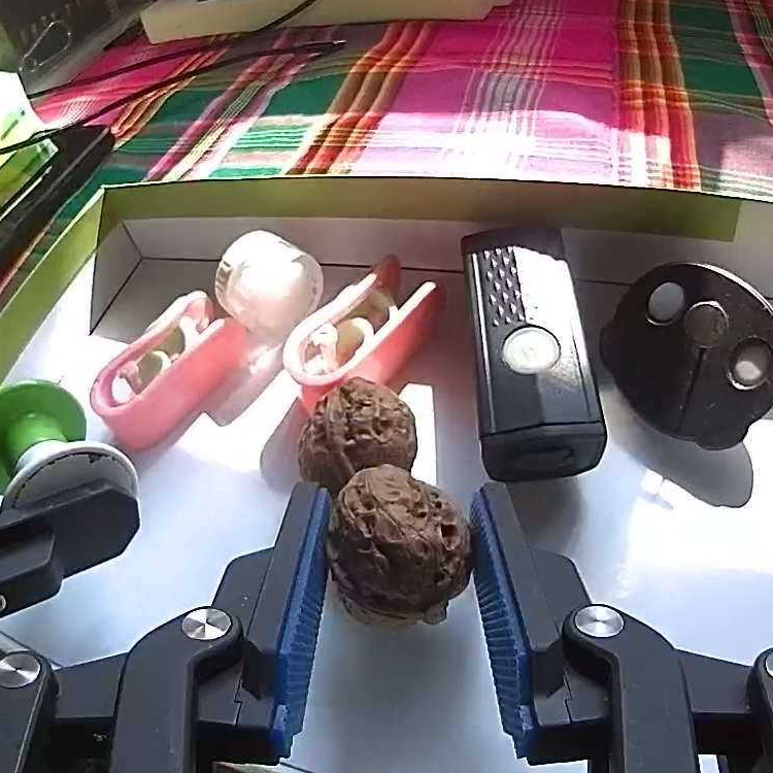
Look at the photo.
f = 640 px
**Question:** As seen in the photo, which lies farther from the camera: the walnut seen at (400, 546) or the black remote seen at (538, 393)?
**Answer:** The black remote

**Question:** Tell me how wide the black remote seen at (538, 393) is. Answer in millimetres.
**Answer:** About 25 mm

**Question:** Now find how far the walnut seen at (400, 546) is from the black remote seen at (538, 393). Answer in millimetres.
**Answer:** About 48 mm

